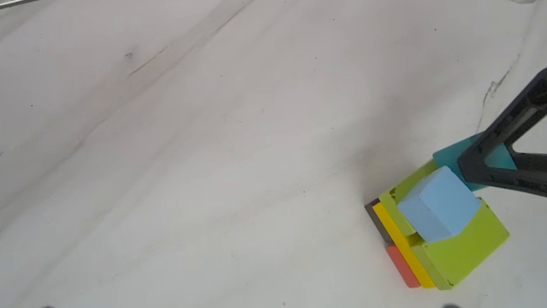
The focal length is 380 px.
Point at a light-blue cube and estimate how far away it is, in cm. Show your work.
Pixel: (439, 205)
Edges: (416, 229), (465, 184)
Span in pixels = sqrt((465 - 416)^2 + (229 - 184)^2) = 67 px
Physical span ≈ 4.0 cm
Depth = focal length * physical span / span in pixels = 380 * 4.0 / 67 = 22.7 cm
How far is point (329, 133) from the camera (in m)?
0.323
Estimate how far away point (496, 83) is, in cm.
36.6
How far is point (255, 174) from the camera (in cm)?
30.0
